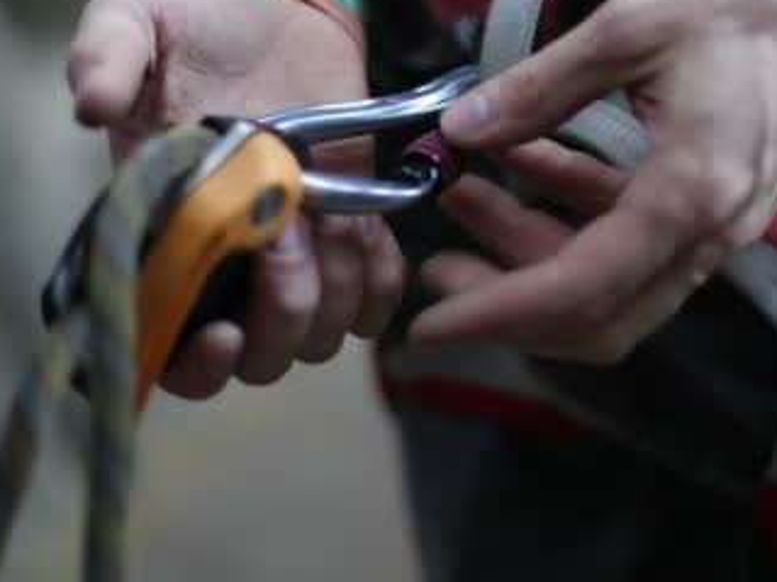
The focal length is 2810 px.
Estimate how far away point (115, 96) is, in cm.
101.4
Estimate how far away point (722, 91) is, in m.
0.97
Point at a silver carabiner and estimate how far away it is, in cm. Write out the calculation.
Position in the image: (366, 122)
Opposite edges: (303, 171), (478, 81)
Apparent size = √((478 − 303)² + (171 − 81)²) = 197 px
Actual size ≈ 7.1 cm
Depth = focal length × actual size / apparent size = 2810 × 7.1 / 197 = 101.3 cm
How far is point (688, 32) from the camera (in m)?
0.97
